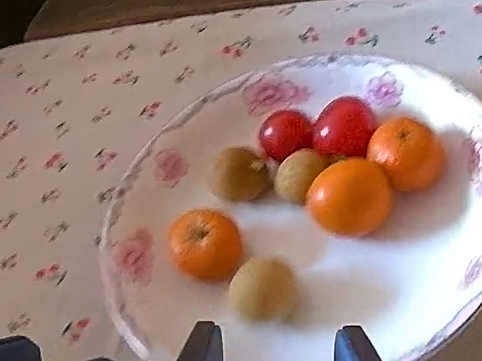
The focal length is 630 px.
**Sweeping your eyes left to right across the picture, which one do you see second, the red tomato at pixel (345,124) or the brown round fruit at pixel (261,294)?**
The red tomato

**Does nudging the brown round fruit at pixel (261,294) on its left side, as the camera sees it, move it closer or farther, relative to the red tomato at pixel (345,124)?**
Closer

